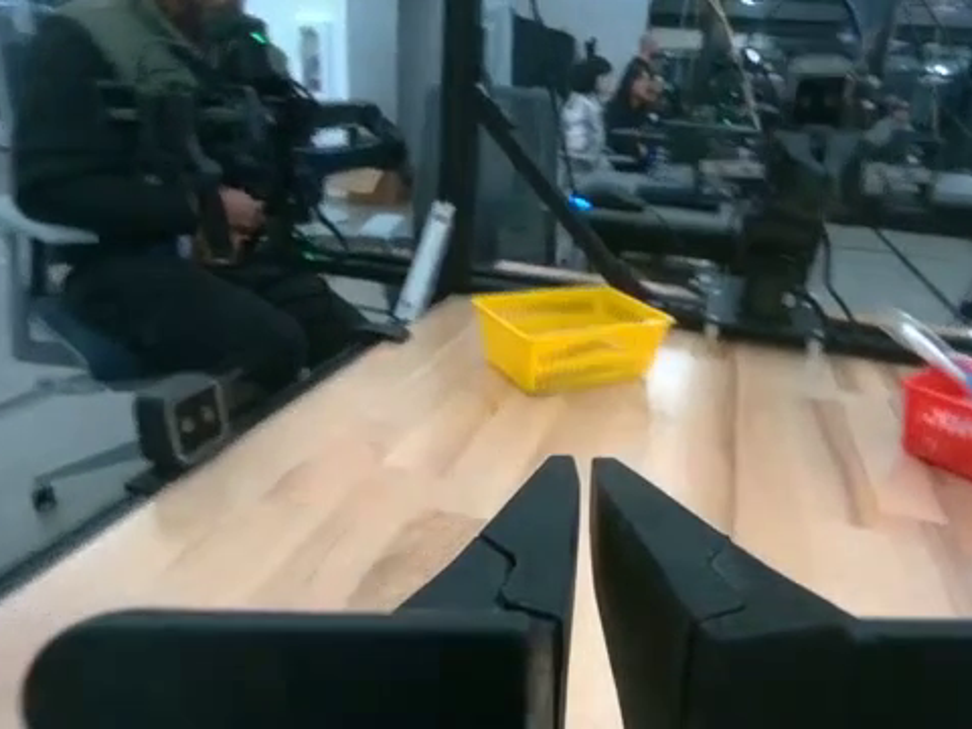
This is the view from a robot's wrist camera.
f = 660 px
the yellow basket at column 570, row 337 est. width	16 cm.
